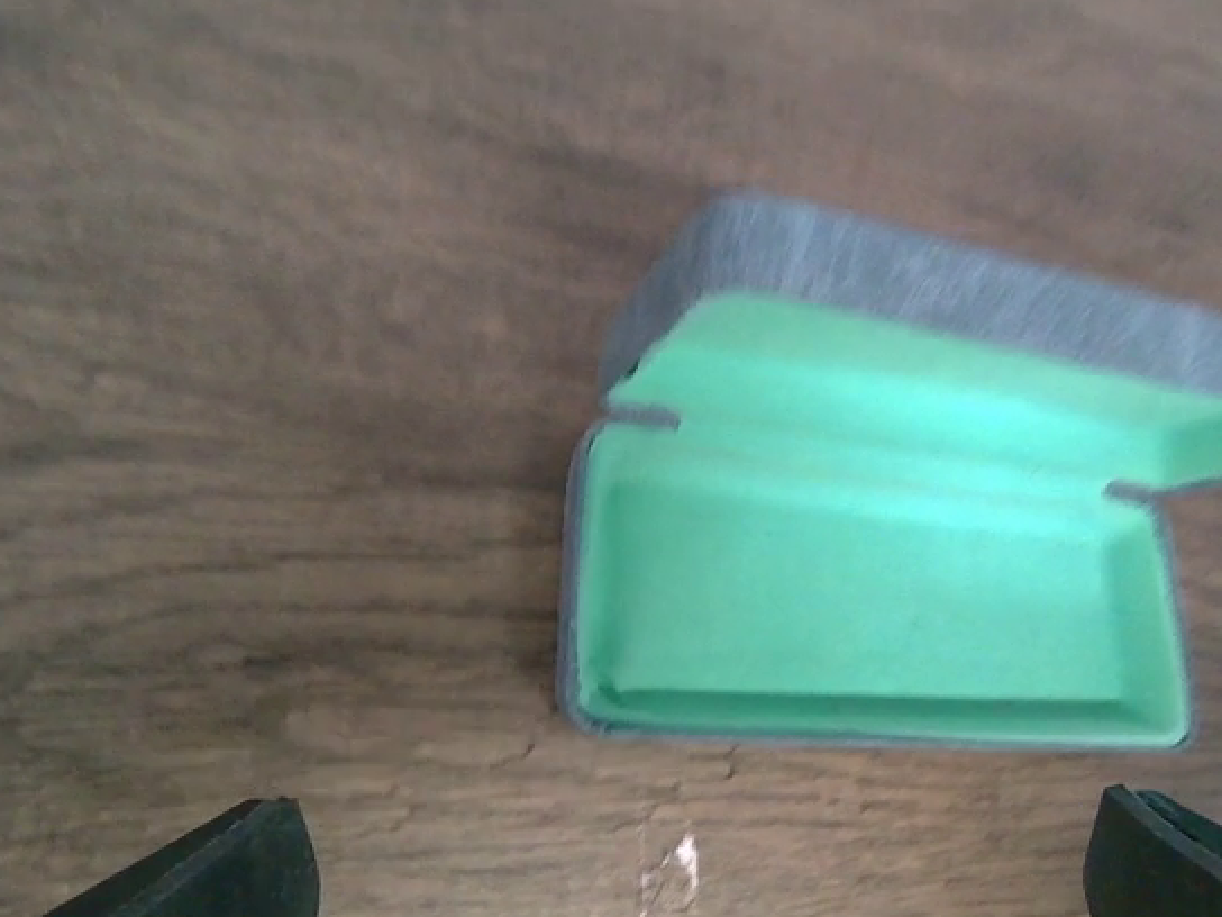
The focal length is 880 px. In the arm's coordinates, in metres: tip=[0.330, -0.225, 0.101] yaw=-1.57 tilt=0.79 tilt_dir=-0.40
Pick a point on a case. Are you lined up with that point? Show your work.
Case: at (874, 468)
Spot straight below the gripper: (536, 819)
Offset right in the picture ≈ 0.080 m
Offset up in the picture ≈ 0.082 m
Picture right, in the arm's axes = (cos(yaw), sin(yaw)) = (cos(-1.57), sin(-1.57)) = (0.001, -1.000)
Picture up, in the arm's axes = (-sin(yaw), cos(yaw)) = (1.000, 0.001)
Move = offset right · picture right + offset up · picture up = 0.080 · (0.001, -1.000) + 0.082 · (1.000, 0.001) = (0.082, -0.080) m
New position = tip + move = (0.330, -0.225) + (0.082, -0.080) = (0.412, -0.305) m
Distance to move = √(0.082² + (-0.080)²) = 0.115 m
Lined up (within 0.02 m)? 0.115 ≥ 0.02, so no
